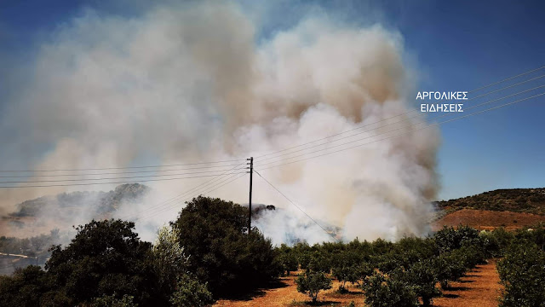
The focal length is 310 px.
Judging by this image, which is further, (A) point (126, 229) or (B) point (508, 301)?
(A) point (126, 229)

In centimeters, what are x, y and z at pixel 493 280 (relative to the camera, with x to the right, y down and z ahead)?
(1877, 1074, 2656)

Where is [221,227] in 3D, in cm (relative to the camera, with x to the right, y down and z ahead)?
(-469, 682, 2897)

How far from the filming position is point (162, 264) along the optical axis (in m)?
21.8

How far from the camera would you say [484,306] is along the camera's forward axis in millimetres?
18406

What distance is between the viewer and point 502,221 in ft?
247

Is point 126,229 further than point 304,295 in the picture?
No

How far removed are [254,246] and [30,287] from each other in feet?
57.7

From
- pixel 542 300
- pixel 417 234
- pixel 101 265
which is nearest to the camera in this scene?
pixel 542 300

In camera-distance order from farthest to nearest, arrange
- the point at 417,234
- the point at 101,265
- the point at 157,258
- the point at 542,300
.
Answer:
1. the point at 417,234
2. the point at 157,258
3. the point at 101,265
4. the point at 542,300

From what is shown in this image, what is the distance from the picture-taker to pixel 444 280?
23.5m

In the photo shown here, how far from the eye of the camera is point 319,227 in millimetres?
76375

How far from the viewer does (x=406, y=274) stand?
18172 mm

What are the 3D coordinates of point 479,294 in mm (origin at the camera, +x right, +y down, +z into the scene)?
(14184, 9641, 21391)

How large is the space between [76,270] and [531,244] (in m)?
38.4

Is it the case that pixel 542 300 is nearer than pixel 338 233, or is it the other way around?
pixel 542 300

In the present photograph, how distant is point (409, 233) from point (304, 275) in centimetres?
4875

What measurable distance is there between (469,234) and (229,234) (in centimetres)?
2948

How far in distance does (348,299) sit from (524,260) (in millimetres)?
11033

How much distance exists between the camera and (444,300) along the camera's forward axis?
20.2 meters

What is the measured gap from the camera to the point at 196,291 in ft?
56.1

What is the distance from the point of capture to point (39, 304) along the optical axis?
55.3 feet

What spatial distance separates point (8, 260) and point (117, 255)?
82.3 m
